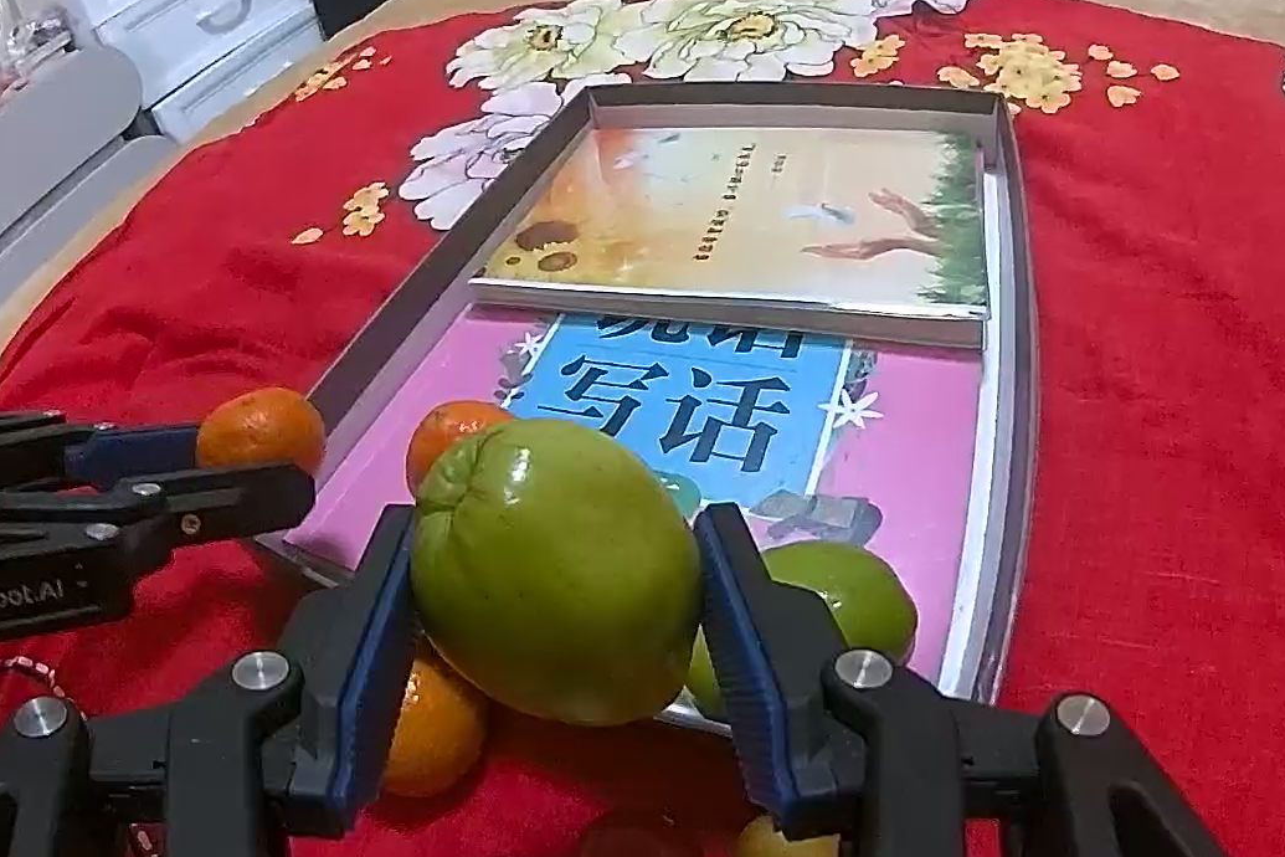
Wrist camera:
> I'm trying to tell which is farther from the camera, the orange near (273, 424) or the green fruit near (556, 558).
the orange
> Teleop here, how wide is the green fruit near (556, 558) so I can set the jaws?
3.9 cm
